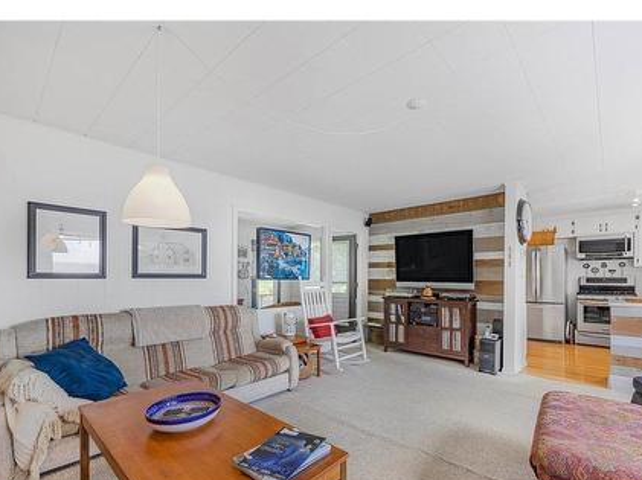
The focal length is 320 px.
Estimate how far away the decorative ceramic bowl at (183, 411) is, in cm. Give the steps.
Opposite edges: (145, 419), (221, 404)
Real size ≈ 35.4 cm
Size in the image = sqrt((221 - 145)^2 + (419 - 404)^2) = 77 px
Distance = focal length * real size / size in the image = 320 * 35.4 / 77 = 147.1 cm
